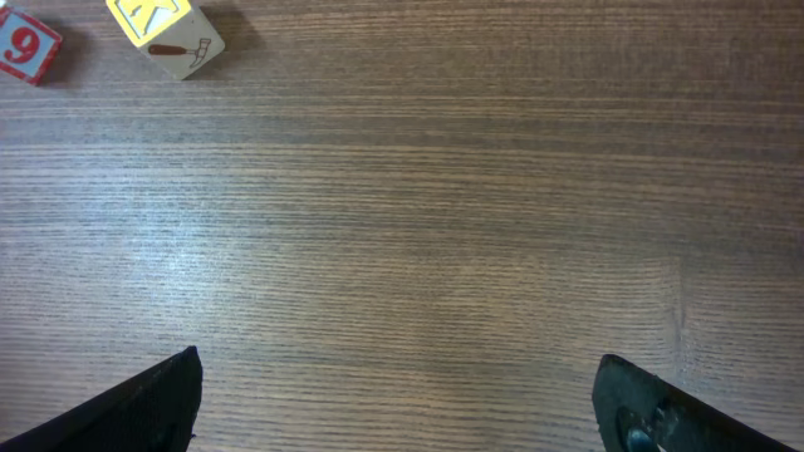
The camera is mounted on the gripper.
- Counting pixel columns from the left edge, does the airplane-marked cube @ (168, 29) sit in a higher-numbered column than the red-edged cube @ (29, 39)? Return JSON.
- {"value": "yes"}
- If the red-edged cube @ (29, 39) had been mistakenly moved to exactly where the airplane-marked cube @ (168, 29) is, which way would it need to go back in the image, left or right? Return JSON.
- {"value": "left"}
